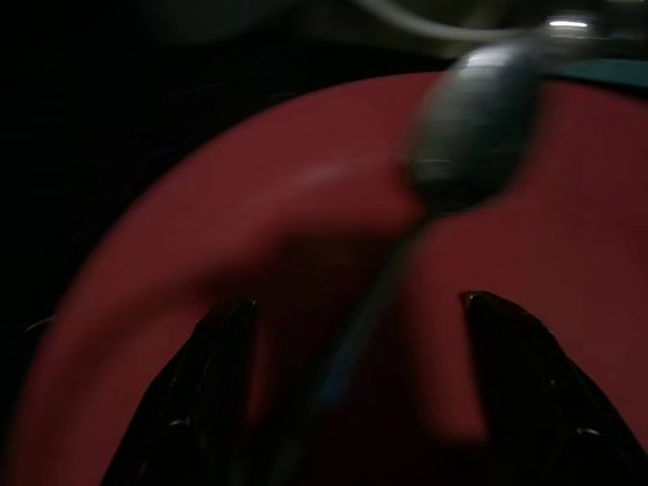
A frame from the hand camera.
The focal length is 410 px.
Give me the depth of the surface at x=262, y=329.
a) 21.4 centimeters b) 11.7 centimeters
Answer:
b
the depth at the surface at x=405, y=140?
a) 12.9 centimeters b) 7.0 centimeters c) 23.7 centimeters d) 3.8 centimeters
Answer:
a
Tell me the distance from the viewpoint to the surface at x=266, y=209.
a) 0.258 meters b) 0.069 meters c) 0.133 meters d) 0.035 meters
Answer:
c
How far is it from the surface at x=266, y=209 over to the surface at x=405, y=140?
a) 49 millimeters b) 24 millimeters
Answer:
a
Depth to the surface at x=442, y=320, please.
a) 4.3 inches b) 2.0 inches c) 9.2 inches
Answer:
a
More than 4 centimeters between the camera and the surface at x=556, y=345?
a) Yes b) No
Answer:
a
